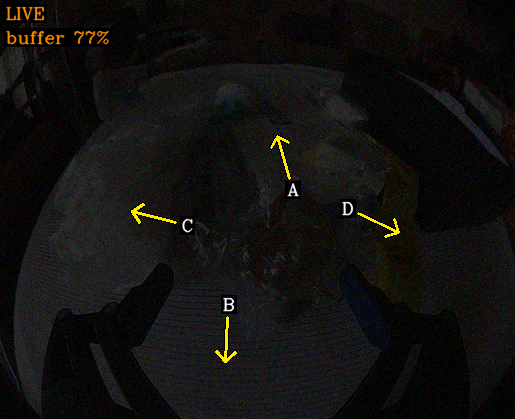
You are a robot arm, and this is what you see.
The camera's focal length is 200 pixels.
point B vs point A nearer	point B
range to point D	15.1 centimetres
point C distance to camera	11.6 centimetres
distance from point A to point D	14.9 centimetres
